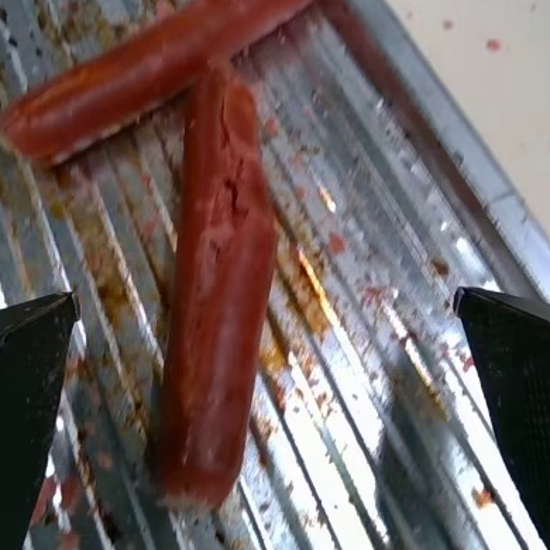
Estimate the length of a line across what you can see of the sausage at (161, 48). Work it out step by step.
Real span: about 1.6 cm
Edge pixels: (149, 27), (184, 87)
Span in the image = sqrt((184 - 149)^2 + (87 - 27)^2) = 69 px
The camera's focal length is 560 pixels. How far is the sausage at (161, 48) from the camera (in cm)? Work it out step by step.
Depth = focal length * real span / span in the image = 560 * 1.6 / 69 = 13.0 cm
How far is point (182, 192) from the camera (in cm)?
12.6
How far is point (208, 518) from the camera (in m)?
0.109
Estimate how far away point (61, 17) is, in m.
0.151
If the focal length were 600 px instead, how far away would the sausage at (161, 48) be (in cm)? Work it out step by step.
Depth = focal length * real span / span in the image = 600 * 1.6 / 69 = 13.9 cm
